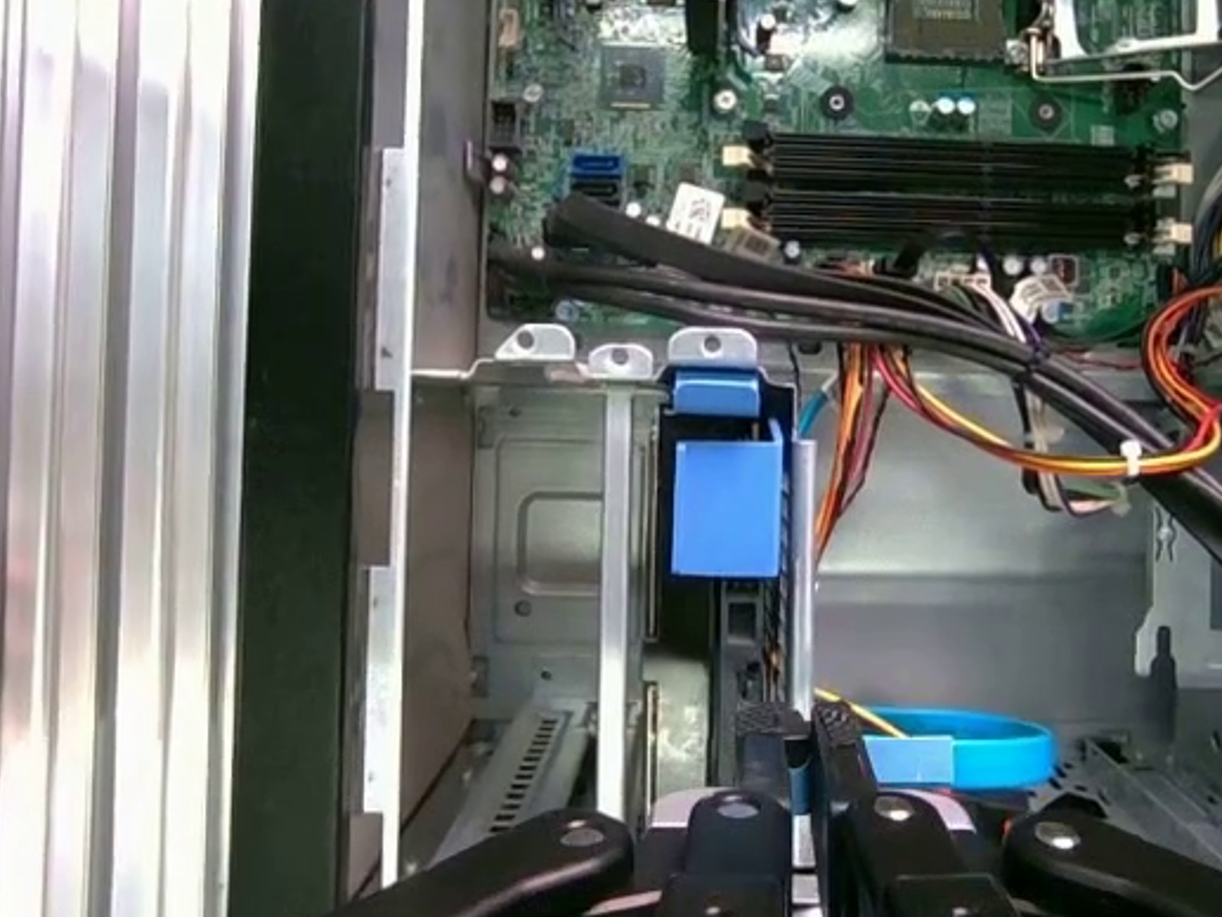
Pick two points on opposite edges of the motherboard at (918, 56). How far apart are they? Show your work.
Physical size ≈ 22.8 cm
Opposite edges: (493, 42), (1150, 65)
Size in the image = √((1150 − 493)² + (65 − 42)²) = 657 px
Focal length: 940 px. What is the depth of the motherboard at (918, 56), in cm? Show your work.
Distance = focal length × physical size ÷ size in the image = 940 × 22.8 ÷ 657 = 32.6 cm
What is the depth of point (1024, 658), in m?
0.341
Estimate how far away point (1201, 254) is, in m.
0.323
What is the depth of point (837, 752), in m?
0.132
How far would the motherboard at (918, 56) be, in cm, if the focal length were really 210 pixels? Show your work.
Distance = focal length × physical size ÷ size in the image = 210 × 22.8 ÷ 657 = 7.3 cm
